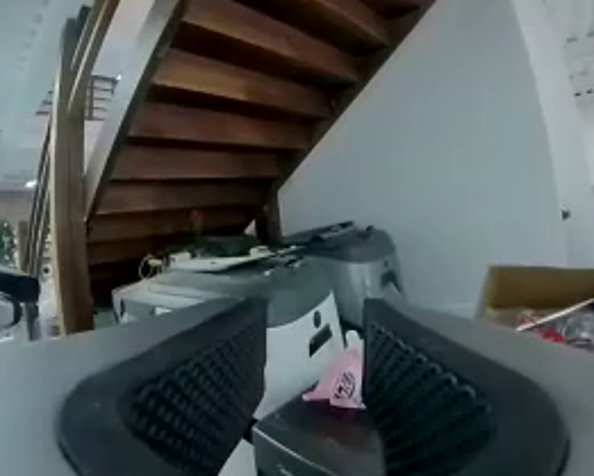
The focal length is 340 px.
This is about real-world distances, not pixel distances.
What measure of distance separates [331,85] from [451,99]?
0.687 m

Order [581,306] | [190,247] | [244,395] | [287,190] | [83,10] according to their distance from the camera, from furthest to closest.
[287,190]
[190,247]
[83,10]
[581,306]
[244,395]

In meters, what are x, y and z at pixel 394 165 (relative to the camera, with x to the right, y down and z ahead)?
(0.546, -0.390, 1.829)

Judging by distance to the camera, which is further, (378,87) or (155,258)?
(155,258)

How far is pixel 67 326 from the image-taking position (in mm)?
1567

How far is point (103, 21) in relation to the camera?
1.157 m

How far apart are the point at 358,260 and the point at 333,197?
27.18 inches

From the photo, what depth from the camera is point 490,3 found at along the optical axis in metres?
1.306

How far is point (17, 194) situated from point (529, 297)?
21.215ft

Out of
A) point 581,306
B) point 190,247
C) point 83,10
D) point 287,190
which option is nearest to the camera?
point 581,306

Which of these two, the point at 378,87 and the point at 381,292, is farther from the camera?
the point at 378,87

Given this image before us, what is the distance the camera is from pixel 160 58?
103.0 cm

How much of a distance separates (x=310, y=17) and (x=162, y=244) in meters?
1.696

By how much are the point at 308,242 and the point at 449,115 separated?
3.191ft

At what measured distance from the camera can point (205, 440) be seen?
84 mm

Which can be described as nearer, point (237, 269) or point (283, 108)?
point (237, 269)

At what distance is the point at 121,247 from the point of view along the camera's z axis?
2066 mm

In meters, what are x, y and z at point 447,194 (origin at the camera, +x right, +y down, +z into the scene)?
(0.783, -0.199, 1.695)

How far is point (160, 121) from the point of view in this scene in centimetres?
137.9

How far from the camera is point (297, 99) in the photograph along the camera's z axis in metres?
1.697

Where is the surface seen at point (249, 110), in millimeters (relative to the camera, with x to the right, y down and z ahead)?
(-258, -656, 1693)

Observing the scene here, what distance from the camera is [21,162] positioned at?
4.101m

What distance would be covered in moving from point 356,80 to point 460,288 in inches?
50.27
